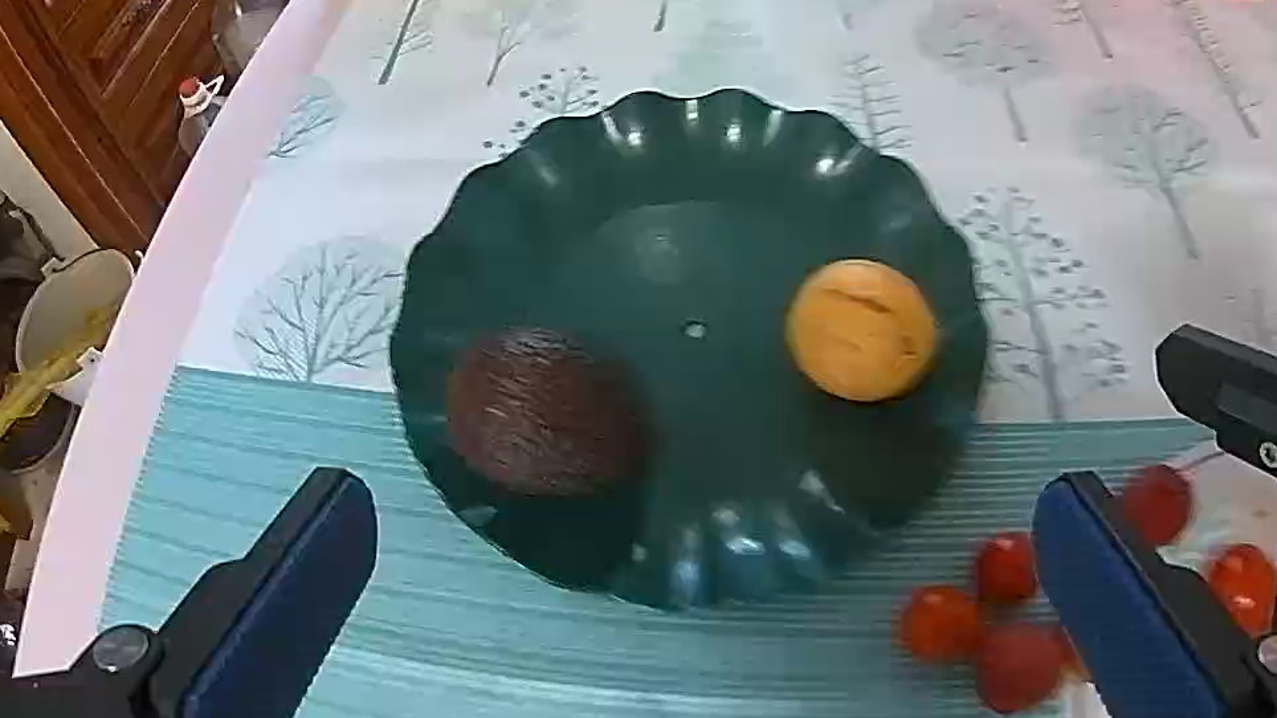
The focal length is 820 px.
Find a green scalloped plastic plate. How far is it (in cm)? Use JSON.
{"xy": [659, 229], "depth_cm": 36.9}
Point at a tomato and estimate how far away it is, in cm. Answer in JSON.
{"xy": [938, 624], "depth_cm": 24.6}
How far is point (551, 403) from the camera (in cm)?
26.5
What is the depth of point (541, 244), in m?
0.364
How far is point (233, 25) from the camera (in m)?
1.342
